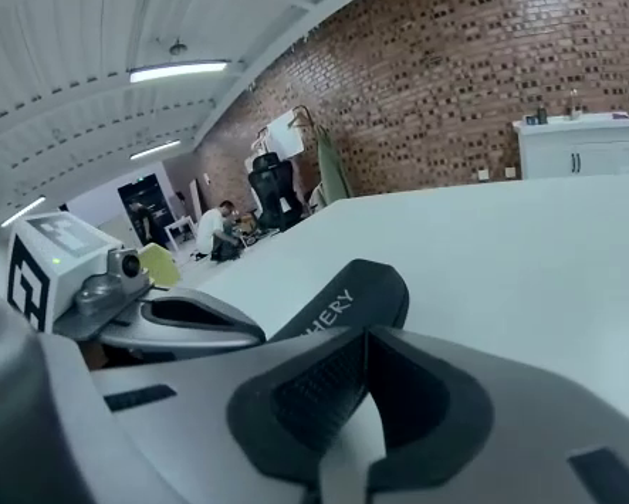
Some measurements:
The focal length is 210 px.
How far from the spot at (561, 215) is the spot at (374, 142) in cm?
218.7

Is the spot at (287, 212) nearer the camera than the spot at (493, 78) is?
No

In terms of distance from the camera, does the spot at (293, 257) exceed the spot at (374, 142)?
No

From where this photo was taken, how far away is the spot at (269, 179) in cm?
219.3

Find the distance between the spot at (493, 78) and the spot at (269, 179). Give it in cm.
227.4

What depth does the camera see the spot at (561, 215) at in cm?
16.6

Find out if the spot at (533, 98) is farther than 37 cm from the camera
Yes

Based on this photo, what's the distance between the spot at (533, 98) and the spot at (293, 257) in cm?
202.7

